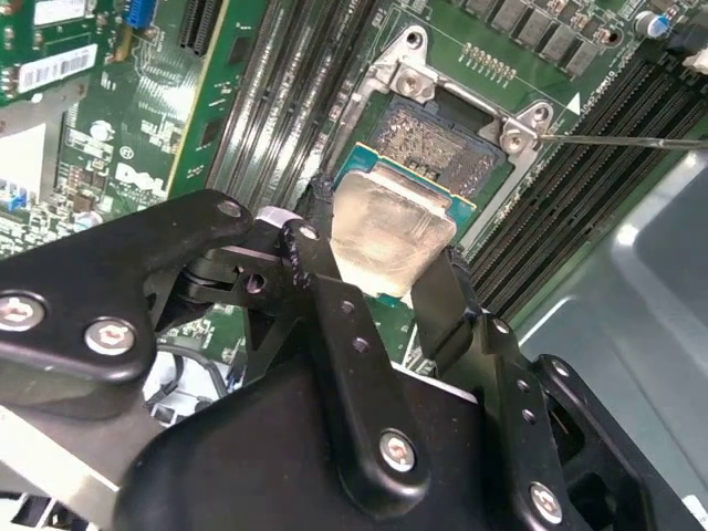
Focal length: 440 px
Input: What is the distance between the camera and the cpu at (388, 228)?
(1) 24 cm
(2) 15 cm
Output: 2
Input: Which of these is closer to the viewer: the locking lever at (631, 142) or the surface at (31, 227)?
(1) the surface at (31, 227)
(2) the locking lever at (631, 142)
Output: 2
Input: Could you estimate how far the surface at (541, 423) is from the camera?
(1) 9 cm
(2) 5 cm
(3) 13 cm
(4) 21 cm
Output: 1
